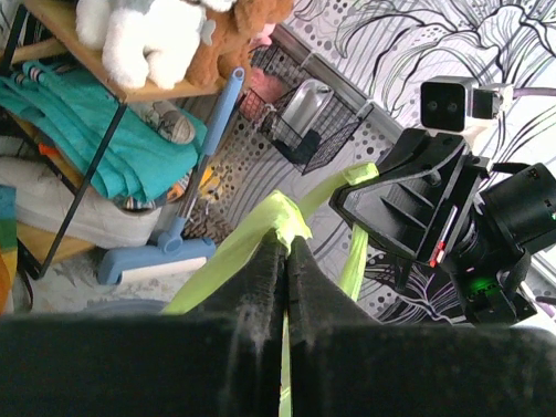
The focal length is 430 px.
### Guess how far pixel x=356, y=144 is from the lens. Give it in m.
Maybe 0.903 m.

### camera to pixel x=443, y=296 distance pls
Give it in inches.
35.2 in, roughly.

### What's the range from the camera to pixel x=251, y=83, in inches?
About 32.4 in.

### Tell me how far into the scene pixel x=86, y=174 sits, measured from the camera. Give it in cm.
The depth is 59.0 cm.

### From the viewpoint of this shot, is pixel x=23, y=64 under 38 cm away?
no

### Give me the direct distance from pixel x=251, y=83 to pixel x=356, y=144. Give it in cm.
Around 25.4 cm.

